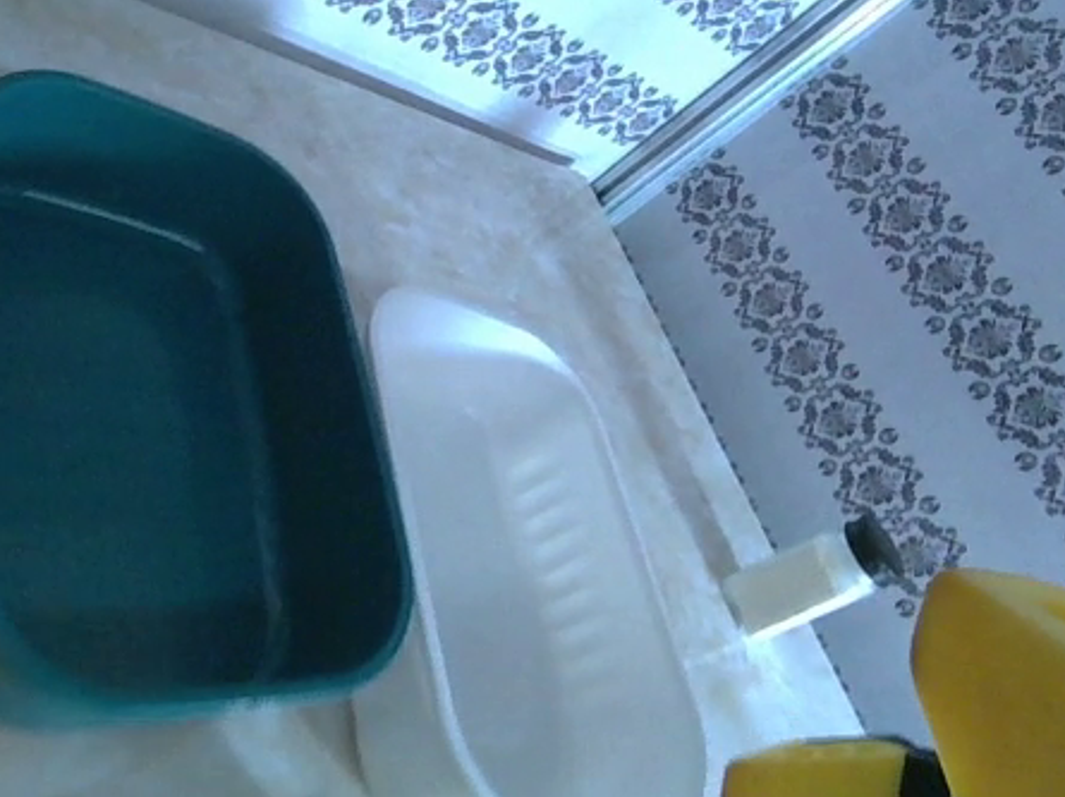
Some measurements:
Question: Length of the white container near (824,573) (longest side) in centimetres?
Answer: 11.2

